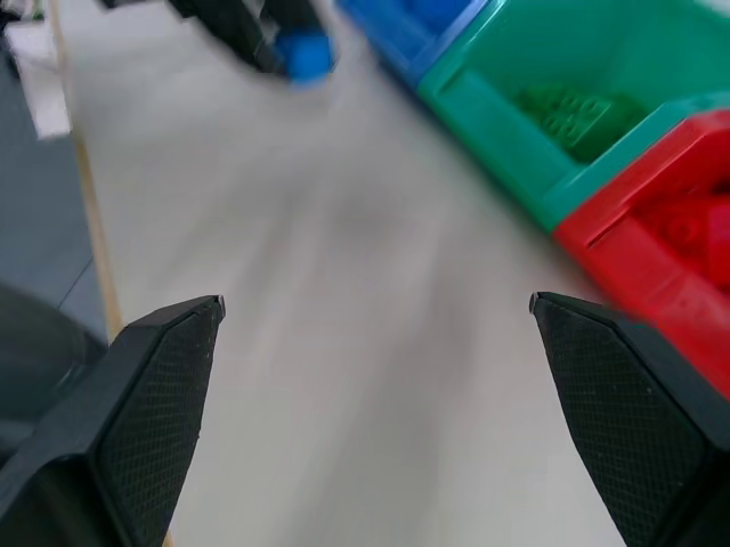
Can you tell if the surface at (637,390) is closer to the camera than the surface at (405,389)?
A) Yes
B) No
A
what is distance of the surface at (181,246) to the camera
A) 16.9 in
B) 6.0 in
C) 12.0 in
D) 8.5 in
D
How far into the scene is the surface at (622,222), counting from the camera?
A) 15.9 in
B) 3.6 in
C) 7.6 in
C
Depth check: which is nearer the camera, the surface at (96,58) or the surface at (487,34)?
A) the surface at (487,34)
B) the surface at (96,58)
A
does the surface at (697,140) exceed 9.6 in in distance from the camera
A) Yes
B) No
B
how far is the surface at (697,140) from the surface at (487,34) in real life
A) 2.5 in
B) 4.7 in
B
